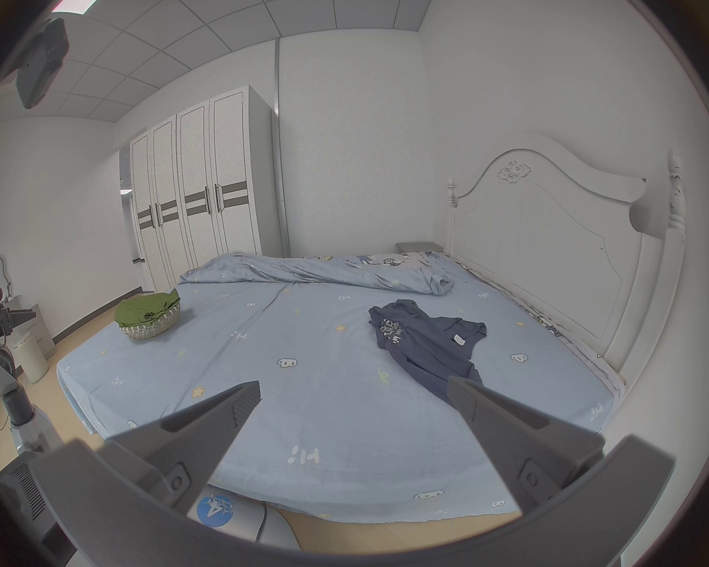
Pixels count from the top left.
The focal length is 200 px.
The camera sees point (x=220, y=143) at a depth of 125.3 cm.
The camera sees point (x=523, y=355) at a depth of 43.8 cm.
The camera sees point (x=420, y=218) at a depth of 197.2 cm.
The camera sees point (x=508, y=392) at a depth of 34.2 cm.
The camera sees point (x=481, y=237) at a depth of 104.0 cm.
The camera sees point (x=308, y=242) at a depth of 208.6 cm.
